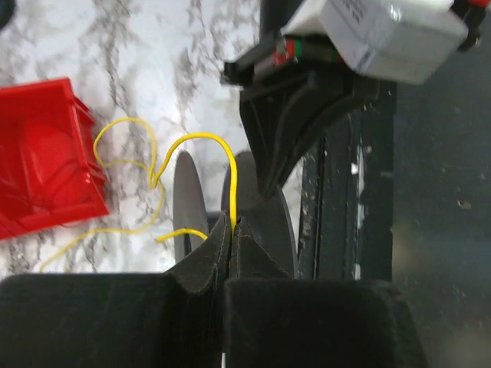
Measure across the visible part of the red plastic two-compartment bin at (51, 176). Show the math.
Real size ~ 18.0 cm
Edge pixels: (32, 84), (55, 224)
Apparent size = sqrt((55 - 32)**2 + (224 - 84)**2) = 142 px
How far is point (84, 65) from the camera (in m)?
0.460
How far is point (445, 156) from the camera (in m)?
0.523
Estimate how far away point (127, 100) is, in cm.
46.3
